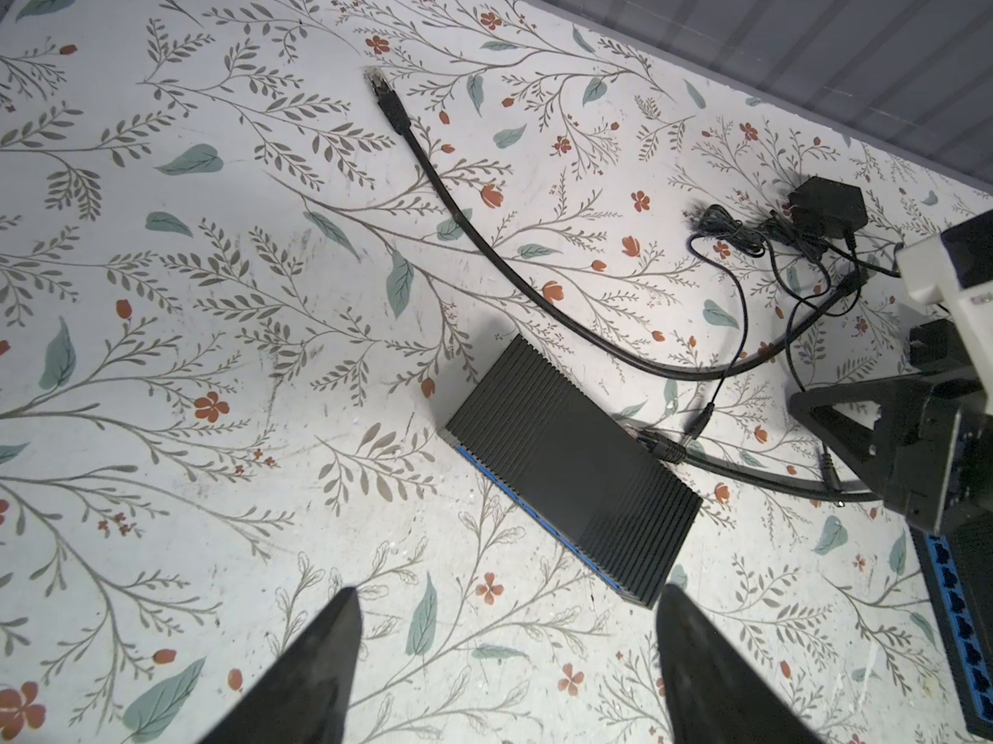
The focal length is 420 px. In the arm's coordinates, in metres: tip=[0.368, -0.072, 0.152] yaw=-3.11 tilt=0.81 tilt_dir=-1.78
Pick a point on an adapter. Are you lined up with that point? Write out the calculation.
Adapter: pixel (827, 202)
Where the gripper would land, going straight down: (438, 558)
Offset right in the image ≈ 0.297 m
Offset up in the image ≈ 0.242 m
Image right, in the arm's axes = (cos(yaw), sin(yaw)) = (cos(-3.11), sin(-3.11)) = (-1.000, -0.032)
Image up, in the arm's axes = (-sin(yaw), cos(yaw)) = (0.032, -1.000)
Move = offset right × image right + offset up × image up = 0.297 × (-1.000, -0.032) + 0.242 × (0.032, -1.000) = (-0.289, -0.252) m
Target = tip + move = (0.368, -0.072) + (-0.289, -0.252) = (0.079, -0.324) m
Distance to move = √((-0.289)² + (-0.252)²) = 0.383 m
Lined up (within 0.02 m)? 0.383 ≥ 0.02, so no
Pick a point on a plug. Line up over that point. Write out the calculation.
Plug: pixel (697, 423)
Where the gripper would land, going straight down: (438, 558)
Offset right in the image ≈ 0.158 m
Offset up in the image ≈ 0.071 m
Image right, in the arm's axes = (cos(yaw), sin(yaw)) = (cos(-3.11), sin(-3.11)) = (-1.000, -0.032)
Image up, in the arm's axes = (-sin(yaw), cos(yaw)) = (0.032, -1.000)
Move = offset right × image right + offset up × image up = 0.158 × (-1.000, -0.032) + 0.071 × (0.032, -1.000) = (-0.156, -0.076) m
Target = tip + move = (0.368, -0.072) + (-0.156, -0.076) = (0.212, -0.148) m
Distance to move = √((-0.156)² + (-0.076)²) = 0.174 m
Lined up before moving (within 0.02 m)? 0.174 ≥ 0.02, so no
